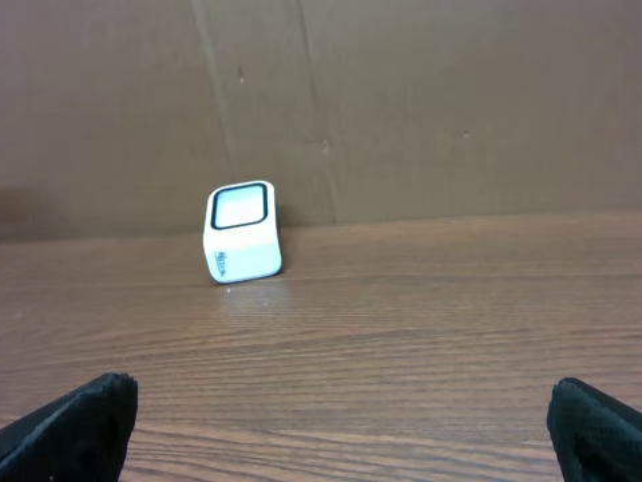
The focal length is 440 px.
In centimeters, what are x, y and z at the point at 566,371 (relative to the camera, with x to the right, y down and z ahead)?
(19.0, 10.1, 32.5)

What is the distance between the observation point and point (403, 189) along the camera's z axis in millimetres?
617

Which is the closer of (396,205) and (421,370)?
(421,370)

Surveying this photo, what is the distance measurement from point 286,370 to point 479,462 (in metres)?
0.174

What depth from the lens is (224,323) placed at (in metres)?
0.468

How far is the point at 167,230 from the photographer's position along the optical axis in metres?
0.749

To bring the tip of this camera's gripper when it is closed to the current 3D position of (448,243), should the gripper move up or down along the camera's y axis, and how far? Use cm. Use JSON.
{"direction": "up", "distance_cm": 3.2}

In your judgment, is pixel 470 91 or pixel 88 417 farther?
pixel 470 91

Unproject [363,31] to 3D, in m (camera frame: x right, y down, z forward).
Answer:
(0.053, -0.262, 0.538)

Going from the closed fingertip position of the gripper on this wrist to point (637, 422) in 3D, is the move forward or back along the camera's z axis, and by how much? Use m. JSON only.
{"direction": "back", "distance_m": 0.027}

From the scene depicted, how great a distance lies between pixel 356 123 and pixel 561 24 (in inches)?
10.58

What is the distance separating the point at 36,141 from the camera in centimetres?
73.4

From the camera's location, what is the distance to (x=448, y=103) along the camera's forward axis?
0.551m

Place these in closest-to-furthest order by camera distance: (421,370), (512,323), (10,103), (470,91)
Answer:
(421,370)
(512,323)
(470,91)
(10,103)

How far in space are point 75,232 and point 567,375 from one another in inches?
31.54

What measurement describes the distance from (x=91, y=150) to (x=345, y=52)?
0.442 meters

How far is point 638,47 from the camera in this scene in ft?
1.554

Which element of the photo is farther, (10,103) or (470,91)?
(10,103)

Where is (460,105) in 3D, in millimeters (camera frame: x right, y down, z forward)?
(181, -175, 548)

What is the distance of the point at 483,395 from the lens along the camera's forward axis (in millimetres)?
319

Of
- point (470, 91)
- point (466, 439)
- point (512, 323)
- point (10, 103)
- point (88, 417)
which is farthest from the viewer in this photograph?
point (10, 103)

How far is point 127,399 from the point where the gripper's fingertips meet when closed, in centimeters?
4.7

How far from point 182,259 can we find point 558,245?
0.501 m

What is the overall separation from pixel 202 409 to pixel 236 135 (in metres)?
0.407

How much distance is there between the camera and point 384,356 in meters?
0.377

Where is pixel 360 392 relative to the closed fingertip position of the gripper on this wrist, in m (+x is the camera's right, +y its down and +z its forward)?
(0.027, 0.086, 0.249)

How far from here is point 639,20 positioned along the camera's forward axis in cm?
46.2
